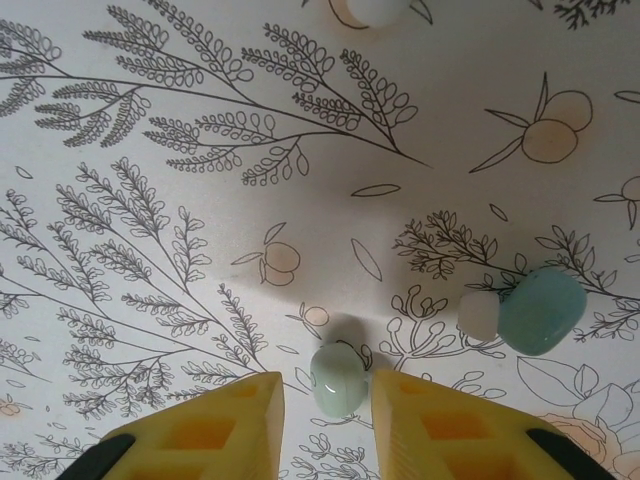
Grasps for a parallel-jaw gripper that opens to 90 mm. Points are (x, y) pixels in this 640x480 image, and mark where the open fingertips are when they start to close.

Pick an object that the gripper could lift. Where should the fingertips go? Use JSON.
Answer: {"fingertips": [[511, 365], [516, 214]]}

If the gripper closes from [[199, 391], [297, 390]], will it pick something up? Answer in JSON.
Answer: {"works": false, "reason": "misses"}

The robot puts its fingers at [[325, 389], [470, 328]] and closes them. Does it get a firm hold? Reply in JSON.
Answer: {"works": false, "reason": "blocked"}

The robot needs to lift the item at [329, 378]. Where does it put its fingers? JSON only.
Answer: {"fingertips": [[273, 366], [399, 377]]}

